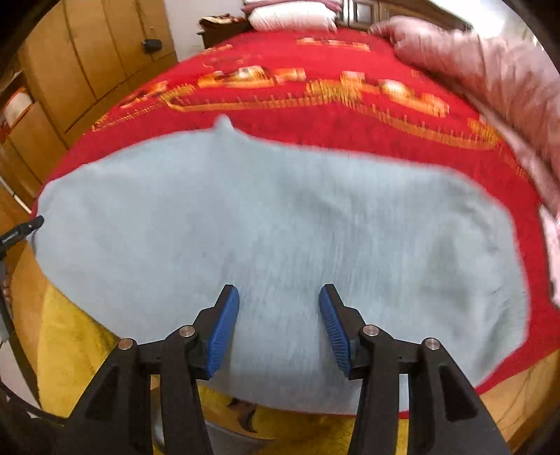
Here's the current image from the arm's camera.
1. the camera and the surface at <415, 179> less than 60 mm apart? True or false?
false
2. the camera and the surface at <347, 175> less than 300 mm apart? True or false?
true
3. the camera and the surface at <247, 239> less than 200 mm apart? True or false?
true
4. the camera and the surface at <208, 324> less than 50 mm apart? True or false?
false
